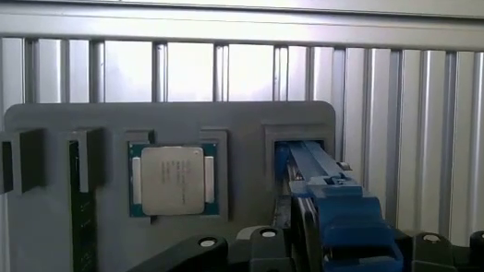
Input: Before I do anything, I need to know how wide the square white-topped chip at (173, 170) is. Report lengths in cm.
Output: My estimate is 4 cm.
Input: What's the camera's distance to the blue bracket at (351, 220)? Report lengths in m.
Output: 0.11 m, roughly.
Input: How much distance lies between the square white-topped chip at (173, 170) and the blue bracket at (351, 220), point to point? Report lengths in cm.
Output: Straight line: 14 cm.
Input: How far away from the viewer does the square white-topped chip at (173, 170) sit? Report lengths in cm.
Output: Approximately 22 cm.
